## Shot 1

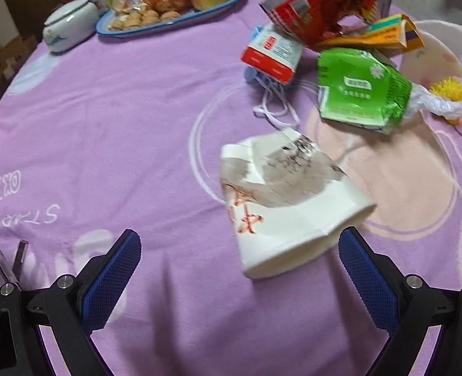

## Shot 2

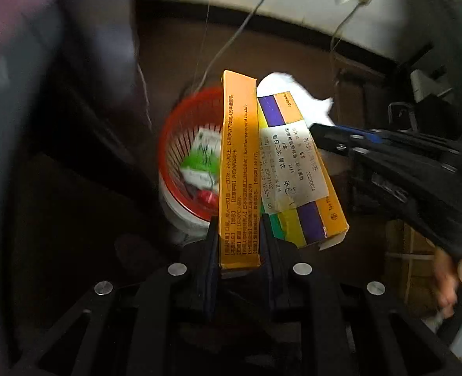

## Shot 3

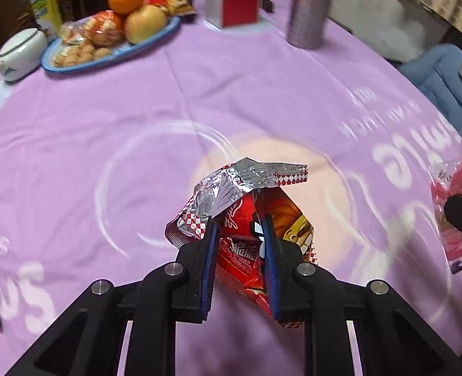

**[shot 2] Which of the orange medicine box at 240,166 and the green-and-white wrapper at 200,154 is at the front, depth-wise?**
the orange medicine box

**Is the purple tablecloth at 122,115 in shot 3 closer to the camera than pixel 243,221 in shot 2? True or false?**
false

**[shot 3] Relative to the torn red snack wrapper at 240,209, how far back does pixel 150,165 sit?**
approx. 13.2 centimeters

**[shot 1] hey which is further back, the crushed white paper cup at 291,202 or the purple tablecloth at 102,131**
the purple tablecloth

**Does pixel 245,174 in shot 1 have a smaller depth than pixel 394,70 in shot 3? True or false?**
true

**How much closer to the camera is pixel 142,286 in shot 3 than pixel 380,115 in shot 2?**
77.5 centimeters

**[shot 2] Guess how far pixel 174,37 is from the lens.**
approx. 85.6 centimeters

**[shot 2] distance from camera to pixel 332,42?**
approx. 88.1 centimeters

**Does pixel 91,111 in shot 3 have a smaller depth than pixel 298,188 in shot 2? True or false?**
false

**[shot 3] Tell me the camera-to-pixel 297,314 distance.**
approx. 6.7 centimeters

